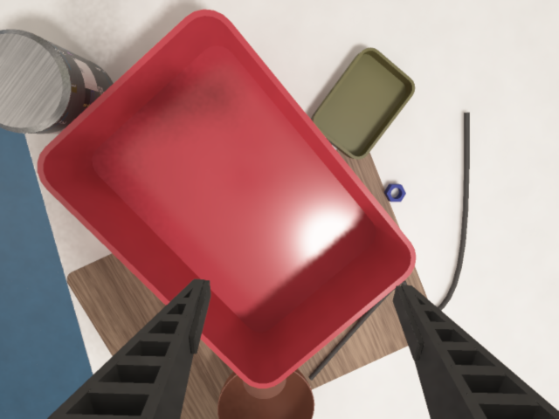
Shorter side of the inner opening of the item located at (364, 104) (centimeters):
6.4 centimeters
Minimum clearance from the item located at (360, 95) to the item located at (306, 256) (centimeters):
1.0 centimeters
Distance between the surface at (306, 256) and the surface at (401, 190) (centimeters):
12.8 centimeters
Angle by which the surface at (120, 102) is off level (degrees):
90°
